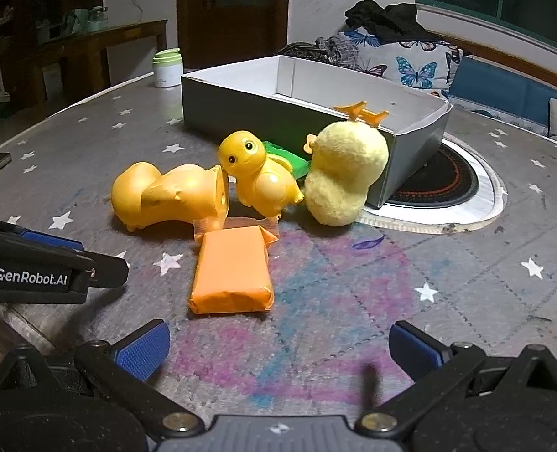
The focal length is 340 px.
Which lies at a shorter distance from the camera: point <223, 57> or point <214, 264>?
Point <214, 264>.
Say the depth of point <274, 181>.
23.9 cm.
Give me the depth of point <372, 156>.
21.3 cm.
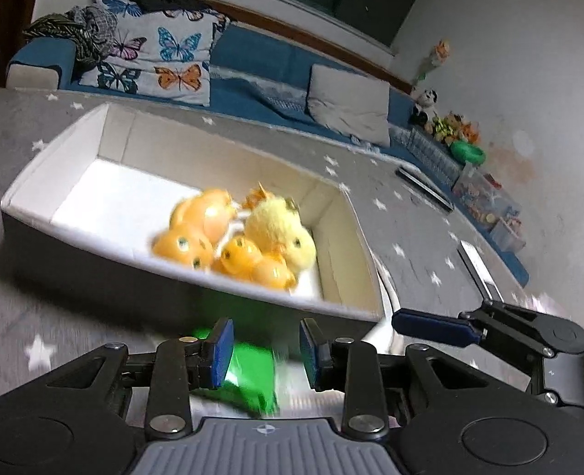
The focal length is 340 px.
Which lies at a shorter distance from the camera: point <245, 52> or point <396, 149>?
Point <245, 52>.
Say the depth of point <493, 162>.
204.2 cm.
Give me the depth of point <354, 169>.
64.4 cm.
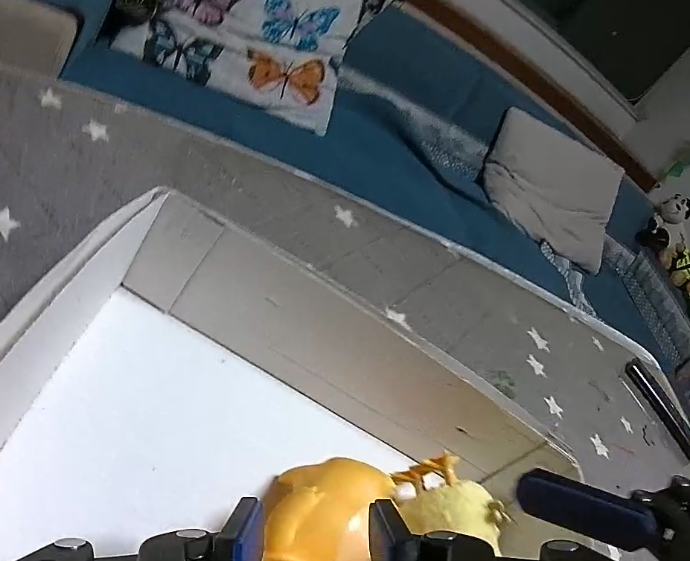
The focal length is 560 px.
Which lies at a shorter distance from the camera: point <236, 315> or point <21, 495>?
Point <21, 495>.
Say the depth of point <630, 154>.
252.3 cm.
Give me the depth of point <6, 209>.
27.5 cm.
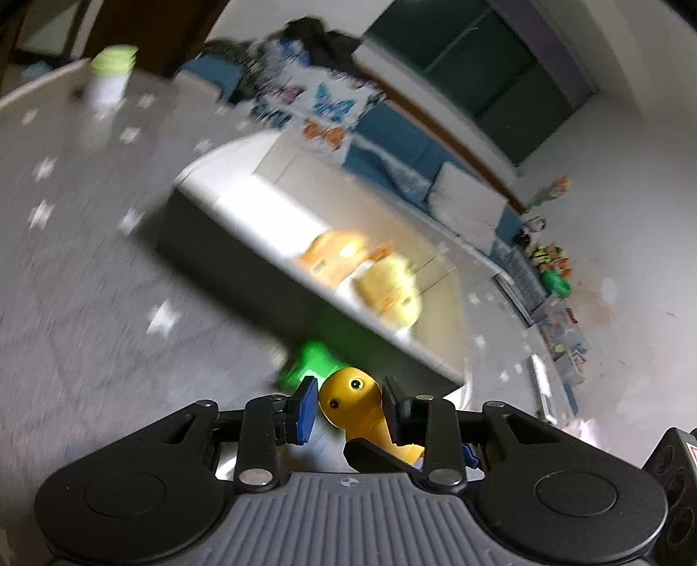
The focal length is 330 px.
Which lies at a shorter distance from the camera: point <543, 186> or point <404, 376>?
Point <404, 376>.
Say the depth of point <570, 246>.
209.9 cm.
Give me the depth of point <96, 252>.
18.6 cm.
